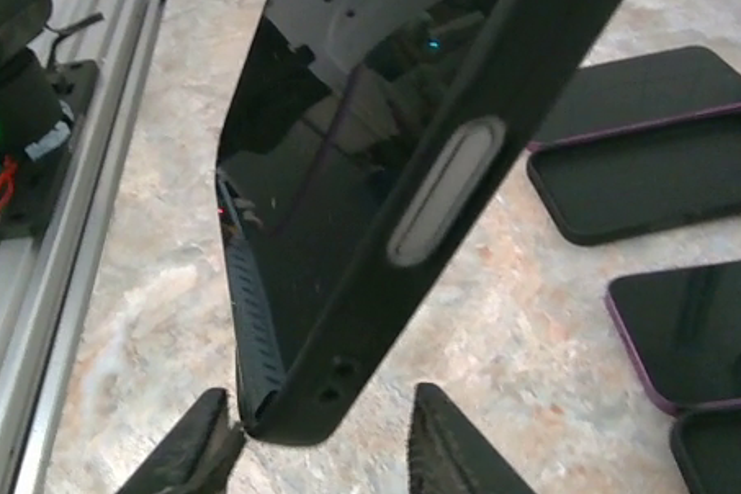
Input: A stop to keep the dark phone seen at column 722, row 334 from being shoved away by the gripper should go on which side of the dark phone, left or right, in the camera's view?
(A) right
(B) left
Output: A
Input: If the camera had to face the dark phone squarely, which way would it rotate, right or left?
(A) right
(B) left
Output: A
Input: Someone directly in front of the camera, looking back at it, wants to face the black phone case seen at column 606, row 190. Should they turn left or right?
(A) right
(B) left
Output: B
